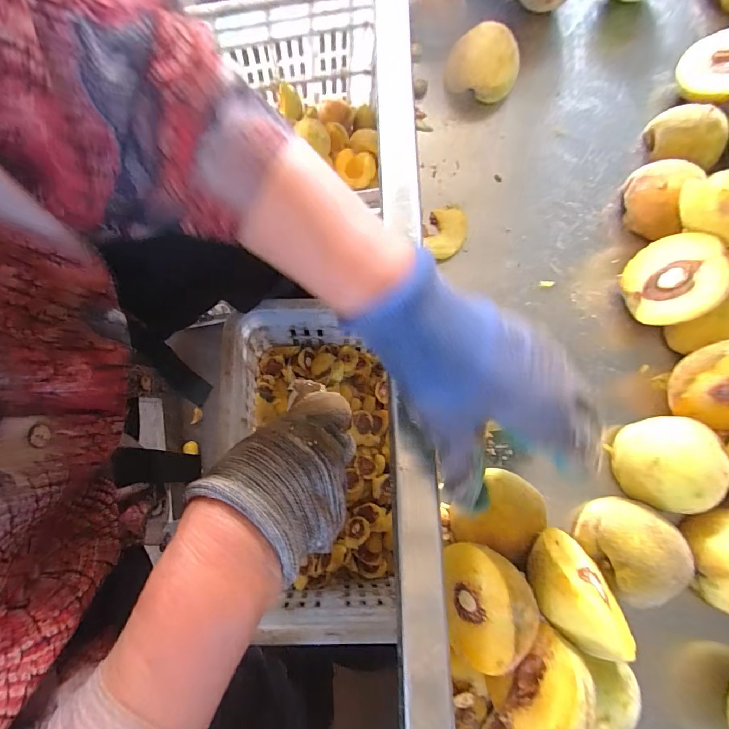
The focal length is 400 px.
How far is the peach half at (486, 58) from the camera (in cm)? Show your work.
Endpoints: (487, 20), (487, 105)
Actual span ≈ 7.7 cm
Span in pixels = 105 - 20 = 85 px
Distance = focal length × actual span / span in pixels = 400 × 7.7 / 85 = 36.2 cm
